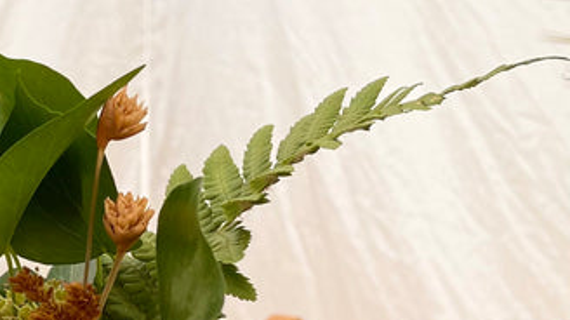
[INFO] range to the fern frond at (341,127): 70 centimeters
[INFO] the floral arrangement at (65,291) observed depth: 69 centimeters
